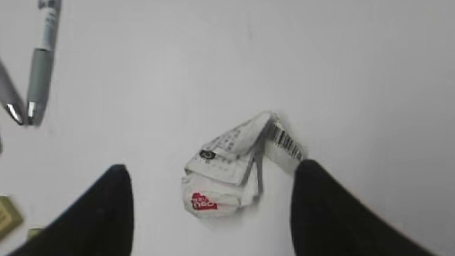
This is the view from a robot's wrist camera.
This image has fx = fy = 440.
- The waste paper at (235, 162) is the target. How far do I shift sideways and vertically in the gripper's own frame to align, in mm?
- 15 mm right, 68 mm down.
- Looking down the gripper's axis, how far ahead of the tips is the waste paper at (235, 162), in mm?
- 128 mm.
